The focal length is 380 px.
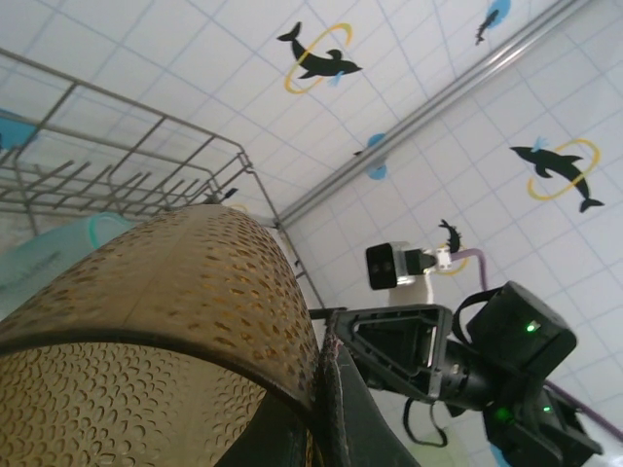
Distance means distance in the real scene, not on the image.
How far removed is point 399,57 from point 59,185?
0.554m

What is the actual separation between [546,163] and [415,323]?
0.633m

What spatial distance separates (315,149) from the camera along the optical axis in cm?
78.0

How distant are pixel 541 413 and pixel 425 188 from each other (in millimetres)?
576

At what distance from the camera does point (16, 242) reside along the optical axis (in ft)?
1.303

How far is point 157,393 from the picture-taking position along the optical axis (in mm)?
115

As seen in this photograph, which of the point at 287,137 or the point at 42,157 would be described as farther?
the point at 287,137

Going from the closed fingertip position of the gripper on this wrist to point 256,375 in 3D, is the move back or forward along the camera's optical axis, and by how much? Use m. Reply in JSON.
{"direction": "back", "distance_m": 0.032}

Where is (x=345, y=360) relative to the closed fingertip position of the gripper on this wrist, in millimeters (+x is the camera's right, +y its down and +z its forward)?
(6, -6, -13)

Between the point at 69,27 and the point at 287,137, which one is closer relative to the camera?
the point at 69,27

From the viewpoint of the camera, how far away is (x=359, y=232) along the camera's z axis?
90.0cm

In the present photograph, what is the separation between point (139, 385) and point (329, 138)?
2.314 ft

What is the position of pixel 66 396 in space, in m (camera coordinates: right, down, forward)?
(-0.065, 0.043, 0.101)

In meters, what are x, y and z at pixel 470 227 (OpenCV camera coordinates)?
(0.332, -0.017, 0.788)

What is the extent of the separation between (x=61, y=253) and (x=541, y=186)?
0.786 metres

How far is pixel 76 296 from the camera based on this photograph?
66 mm

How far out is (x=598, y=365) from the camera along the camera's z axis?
0.668 m

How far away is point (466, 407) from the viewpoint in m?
0.335

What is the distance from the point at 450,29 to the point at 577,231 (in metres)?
0.433

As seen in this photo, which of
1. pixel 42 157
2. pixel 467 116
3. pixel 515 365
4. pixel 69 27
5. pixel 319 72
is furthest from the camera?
pixel 467 116

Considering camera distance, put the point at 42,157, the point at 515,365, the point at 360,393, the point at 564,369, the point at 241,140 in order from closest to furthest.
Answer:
the point at 360,393, the point at 515,365, the point at 42,157, the point at 241,140, the point at 564,369

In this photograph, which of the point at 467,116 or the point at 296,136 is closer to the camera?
the point at 296,136

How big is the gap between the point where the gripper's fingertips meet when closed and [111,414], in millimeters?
61

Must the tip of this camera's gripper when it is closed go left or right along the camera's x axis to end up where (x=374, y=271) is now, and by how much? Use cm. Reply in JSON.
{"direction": "right", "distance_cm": 5.7}

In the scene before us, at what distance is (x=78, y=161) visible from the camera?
0.516 meters

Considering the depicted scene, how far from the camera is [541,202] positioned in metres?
0.732

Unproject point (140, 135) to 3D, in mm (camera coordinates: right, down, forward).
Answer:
(-238, -140, 532)
